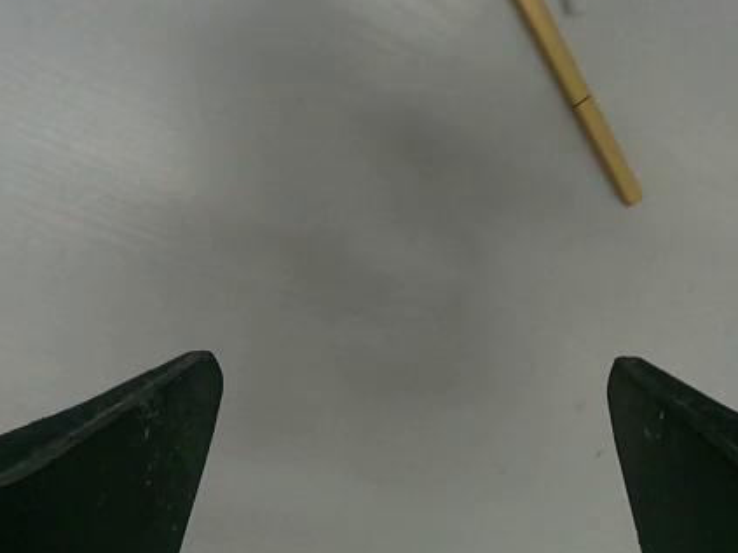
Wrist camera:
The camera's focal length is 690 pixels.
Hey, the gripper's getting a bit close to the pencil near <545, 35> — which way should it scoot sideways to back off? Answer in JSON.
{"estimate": "left"}
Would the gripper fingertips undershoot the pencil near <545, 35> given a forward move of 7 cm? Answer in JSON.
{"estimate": true}
